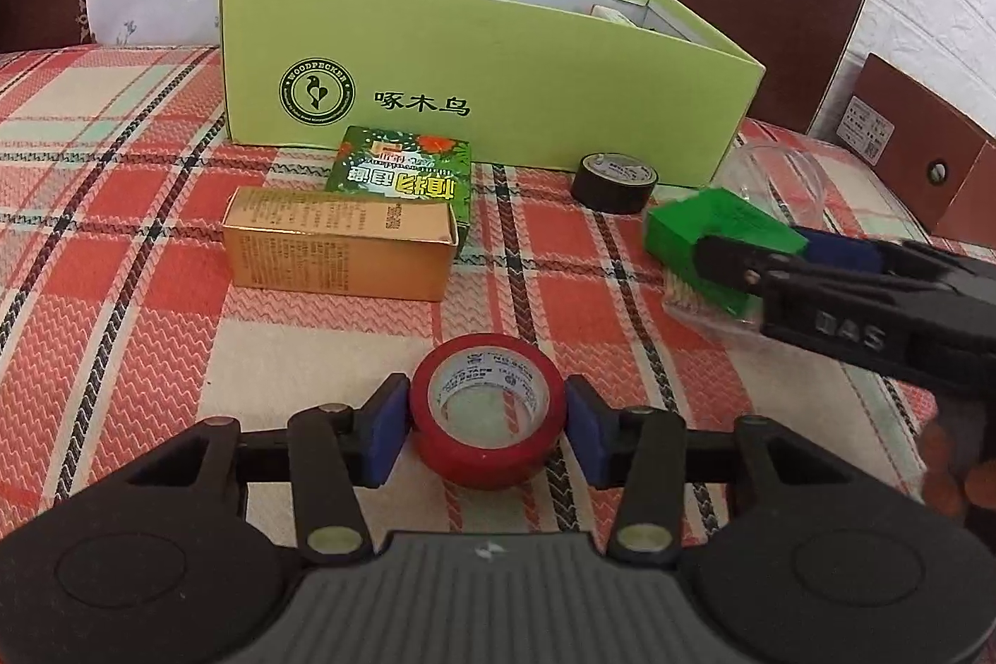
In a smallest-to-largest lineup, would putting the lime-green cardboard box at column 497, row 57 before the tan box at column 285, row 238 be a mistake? yes
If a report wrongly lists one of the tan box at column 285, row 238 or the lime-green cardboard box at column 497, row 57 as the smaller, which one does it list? the lime-green cardboard box
